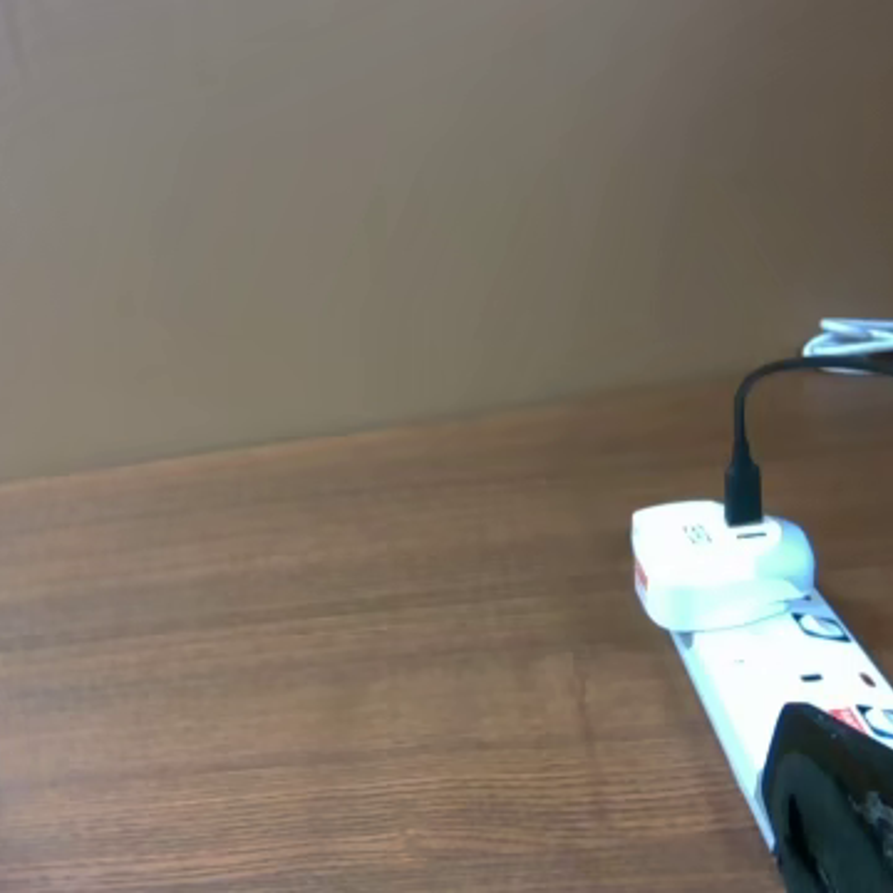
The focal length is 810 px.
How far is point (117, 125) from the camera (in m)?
0.540
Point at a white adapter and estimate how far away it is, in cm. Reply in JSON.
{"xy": [725, 586], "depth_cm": 31.9}
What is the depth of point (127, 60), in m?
0.523
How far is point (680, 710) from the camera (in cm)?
32.8
